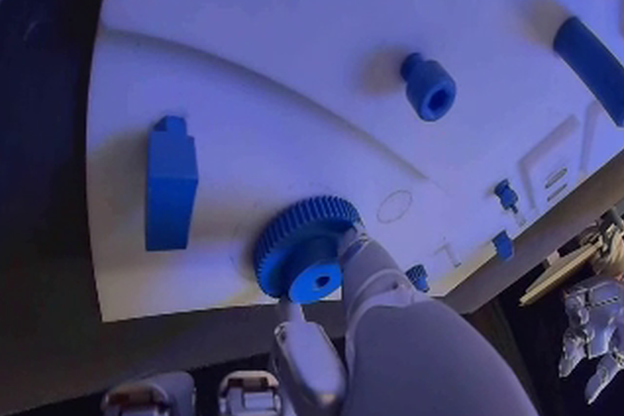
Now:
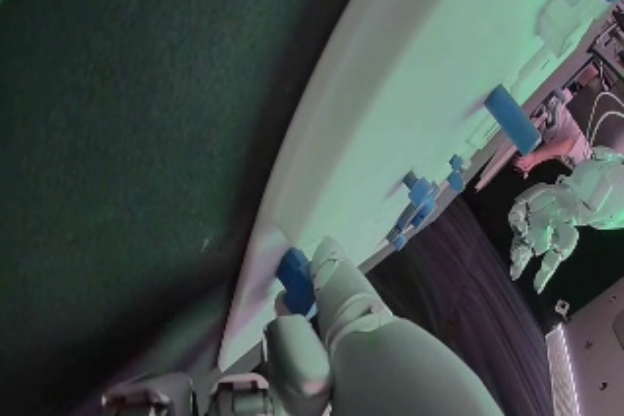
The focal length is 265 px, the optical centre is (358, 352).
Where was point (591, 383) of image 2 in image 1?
out of view
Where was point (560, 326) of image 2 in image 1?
out of view
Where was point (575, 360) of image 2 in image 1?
out of view
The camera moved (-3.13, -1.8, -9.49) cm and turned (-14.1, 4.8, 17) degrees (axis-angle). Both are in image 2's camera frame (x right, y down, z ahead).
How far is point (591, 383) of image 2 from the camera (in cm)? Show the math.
Same point in image 1: out of view, so can't triangulate
Depth by eye ≈ 171.3 cm
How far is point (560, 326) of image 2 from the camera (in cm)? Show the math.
Same point in image 1: out of view, so can't triangulate
Depth by eye ≈ 256.4 cm
